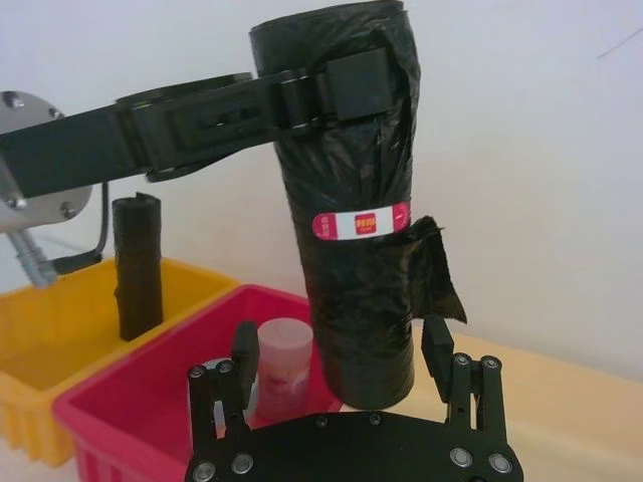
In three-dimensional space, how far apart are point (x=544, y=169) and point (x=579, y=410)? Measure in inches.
7.7 inches
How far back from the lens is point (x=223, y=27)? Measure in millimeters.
440 millimeters
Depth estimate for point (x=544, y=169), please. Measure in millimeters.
327 millimeters
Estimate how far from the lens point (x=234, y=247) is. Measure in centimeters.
50.6 centimeters
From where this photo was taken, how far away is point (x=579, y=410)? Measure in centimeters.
31.1 centimeters
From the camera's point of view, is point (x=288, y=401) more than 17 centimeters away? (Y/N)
Y
